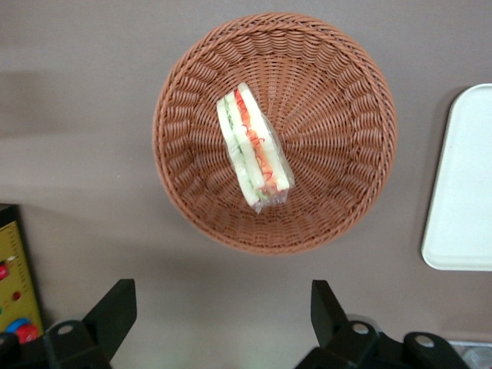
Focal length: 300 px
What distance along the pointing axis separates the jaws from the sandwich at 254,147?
Approximately 6.5 inches.
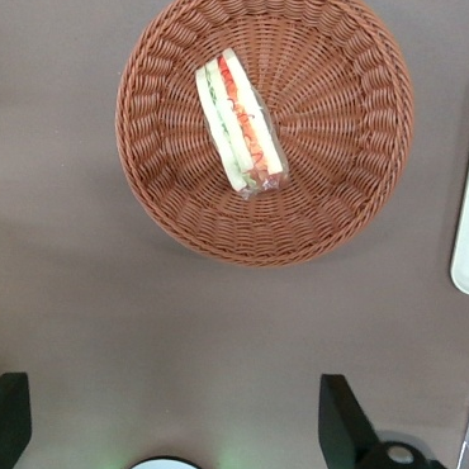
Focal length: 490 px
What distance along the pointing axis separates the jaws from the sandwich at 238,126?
Approximately 11.7 inches.
